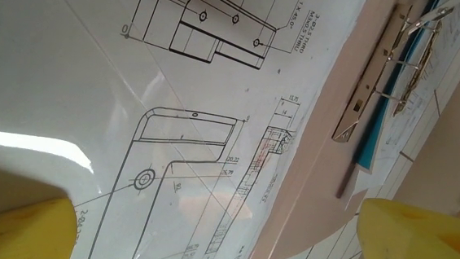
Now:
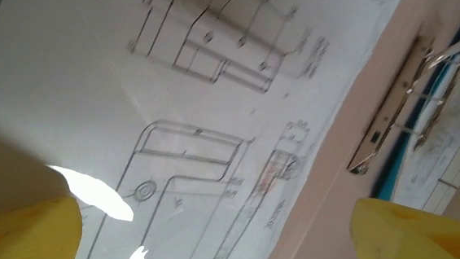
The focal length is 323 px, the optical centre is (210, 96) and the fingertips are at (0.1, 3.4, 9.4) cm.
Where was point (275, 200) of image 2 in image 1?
[269, 175]
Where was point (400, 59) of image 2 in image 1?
[380, 27]
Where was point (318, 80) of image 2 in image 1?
[308, 54]
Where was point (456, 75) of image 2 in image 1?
[432, 40]
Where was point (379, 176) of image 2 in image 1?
[359, 141]
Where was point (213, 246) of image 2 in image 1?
[212, 225]
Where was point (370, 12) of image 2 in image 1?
out of view
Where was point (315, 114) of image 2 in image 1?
[305, 88]
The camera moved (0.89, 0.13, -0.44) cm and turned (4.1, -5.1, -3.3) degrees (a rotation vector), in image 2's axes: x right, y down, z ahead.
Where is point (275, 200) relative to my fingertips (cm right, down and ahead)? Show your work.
Same point in image 1: (269, 175)
Lens distortion: small
Corrected for the turn = (269, 175) rotated by (-4.1, 5.1, 3.3) degrees = (295, 206)
Disparity in x = 295 − 275 = 20 px
Pixels from centre = 295 − 210 = 85 px
Depth = (focal length × move right − pixels from centre × move ahead) / disparity = (323 × 0.89 − 85 × (-0.44)) / 20 = (287.47 − (-37.4)) / 20 = 324.87 / 20 = 16.2 cm
Right of the camera = (x − centre x) × depth / focal length = (275 − 210) × 16.2 / 323 = 3.3 cm
Down from the camera = (y − centre y) × depth / focal length = (200 − 96) × 16.2 / 323 = 5.2 cm
From the fingertips = (right, down, depth) − fingertips = (3.3, 5.2, 16.2) − (0.1, 3.4, 9.4) = (3.2, 1.8, 6.8) cm
Would the fingertips close on that exact spot? no
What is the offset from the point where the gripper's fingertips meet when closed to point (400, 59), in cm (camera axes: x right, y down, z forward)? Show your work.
Same point in image 1: (380, 27)
Lens distortion: small
Corrected for the turn = (380, 27) rotated by (-4.1, 5.1, 3.3) degrees = (420, 59)
Disparity in x = 420 − 400 = 20 px
Pixels from centre = 420 − 210 = 210 px
Depth = (focal length × move right − pixels from centre × move ahead) / disparity = (323 × 0.89 − 210 × (-0.44)) / 20 = (287.47 − (-92.4)) / 20 = 379.87 / 20 = 19.0 cm
Right of the camera = (x − centre x) × depth / focal length = (400 − 210) × 19.0 / 323 = 11.2 cm
Down from the camera = (y − centre y) × depth / focal length = (59 − 96) × 19.0 / 323 = -2.2 cm
From the fingertips = (right, down, depth) − fingertips = (11.2, -2.2, 19.0) − (0.1, 3.4, 9.4) = (11.1, -5.6, 9.6) cm
Would the fingertips close on that exact spot? no
